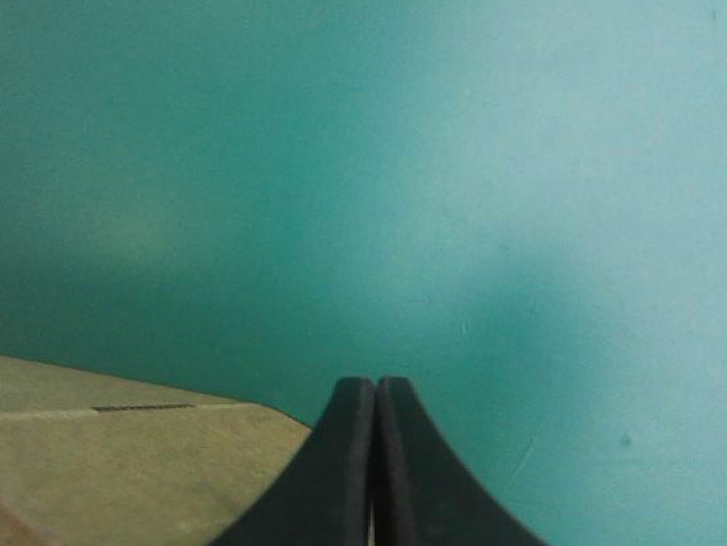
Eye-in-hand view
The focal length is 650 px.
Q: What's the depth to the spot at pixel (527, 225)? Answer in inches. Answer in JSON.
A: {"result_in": 10.5}
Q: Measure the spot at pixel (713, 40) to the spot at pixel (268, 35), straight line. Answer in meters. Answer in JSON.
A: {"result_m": 0.183}
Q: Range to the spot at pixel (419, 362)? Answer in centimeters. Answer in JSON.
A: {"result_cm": 27.8}
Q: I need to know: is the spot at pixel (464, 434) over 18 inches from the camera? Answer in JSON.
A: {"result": false}
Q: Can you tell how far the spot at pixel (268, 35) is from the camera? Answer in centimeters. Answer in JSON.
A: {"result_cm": 29.2}
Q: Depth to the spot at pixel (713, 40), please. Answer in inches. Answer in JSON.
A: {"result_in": 9.9}
